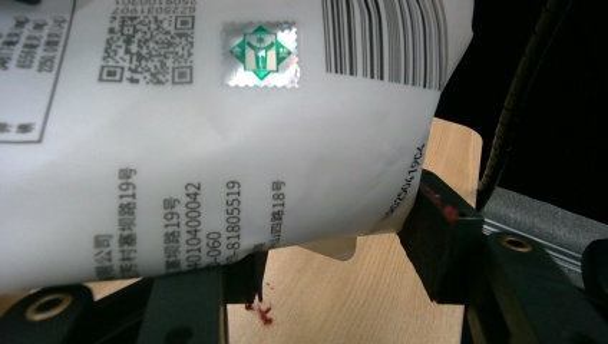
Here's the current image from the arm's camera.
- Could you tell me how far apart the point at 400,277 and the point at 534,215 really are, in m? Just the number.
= 1.218
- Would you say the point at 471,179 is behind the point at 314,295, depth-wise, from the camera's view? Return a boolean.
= true
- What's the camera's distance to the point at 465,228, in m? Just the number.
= 0.068
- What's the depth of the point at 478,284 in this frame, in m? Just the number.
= 0.071
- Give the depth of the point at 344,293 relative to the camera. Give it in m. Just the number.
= 0.183
